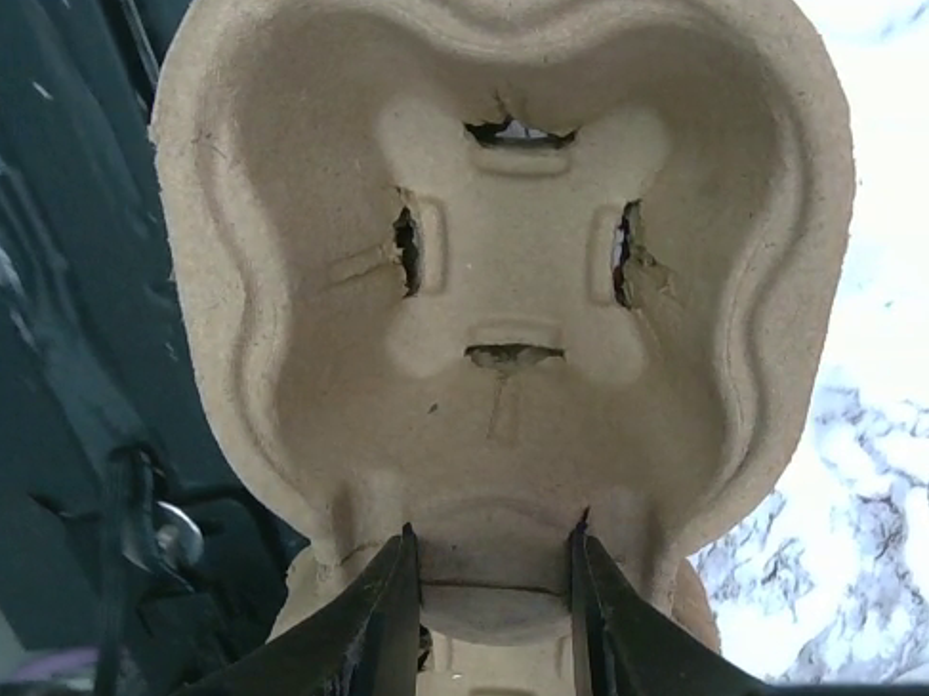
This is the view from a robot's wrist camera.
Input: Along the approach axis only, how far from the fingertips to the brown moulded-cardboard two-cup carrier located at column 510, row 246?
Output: Looks like 5.2 centimeters.
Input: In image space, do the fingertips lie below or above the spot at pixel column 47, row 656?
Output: The fingertips appear above the spot at pixel column 47, row 656 in the camera image.
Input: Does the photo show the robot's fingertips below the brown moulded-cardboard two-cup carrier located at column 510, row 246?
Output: Yes.
